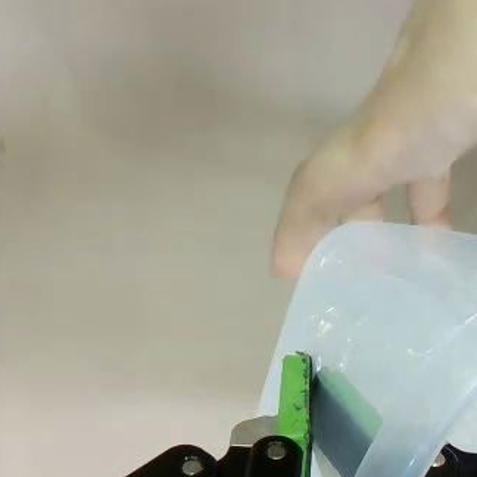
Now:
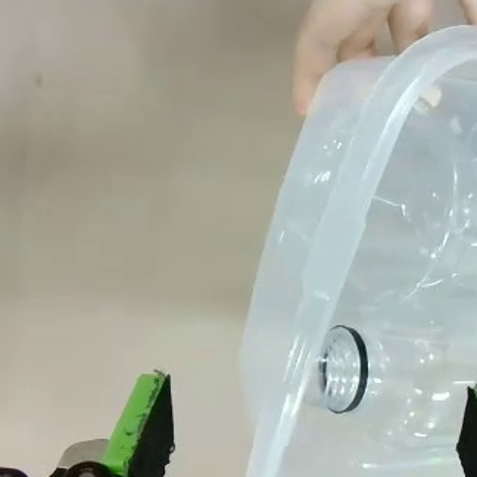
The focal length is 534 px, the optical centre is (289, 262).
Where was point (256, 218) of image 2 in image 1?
[237, 271]
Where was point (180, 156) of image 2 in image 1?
[154, 215]
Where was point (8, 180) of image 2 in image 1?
out of view
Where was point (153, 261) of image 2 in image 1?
[133, 322]
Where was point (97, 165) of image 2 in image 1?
[68, 229]
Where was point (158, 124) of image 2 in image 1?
[129, 183]
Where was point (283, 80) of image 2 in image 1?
[259, 127]
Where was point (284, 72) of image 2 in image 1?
[260, 119]
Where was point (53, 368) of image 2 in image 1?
[39, 431]
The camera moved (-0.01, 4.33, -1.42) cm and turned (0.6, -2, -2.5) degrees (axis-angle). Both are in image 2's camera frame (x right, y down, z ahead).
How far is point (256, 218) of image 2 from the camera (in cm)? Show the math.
Same point in image 1: (237, 271)
Lens distortion: small
With the camera's turn undone = (237, 271) rotated by (-0.6, 2, 2.5) degrees = (255, 275)
Parallax in y = 275 - 218 = 57 px
Pixels from centre = 275 - 262 = 13 px
Depth = (focal length * move down - pixels from centre * move ahead) / parallax = (534 * 4.33 - 13 * (-1.42)) / 57 = (2312.22 - (-18.46)) / 57 = 2330.68 / 57 = 40.9 cm
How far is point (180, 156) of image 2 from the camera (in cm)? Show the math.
Same point in image 1: (154, 215)
Lens distortion: small
With the camera's turn undone = (154, 215) rotated by (-0.6, 2, 2.5) degrees = (176, 216)
Parallax in y = 216 - 156 = 60 px
Pixels from centre = 216 - 262 = -46 px
Depth = (focal length * move down - pixels from centre * move ahead) / parallax = (534 * 4.33 - (-46) * (-1.42)) / 60 = (2312.22 - 65.32) / 60 = 2246.9 / 60 = 37.4 cm
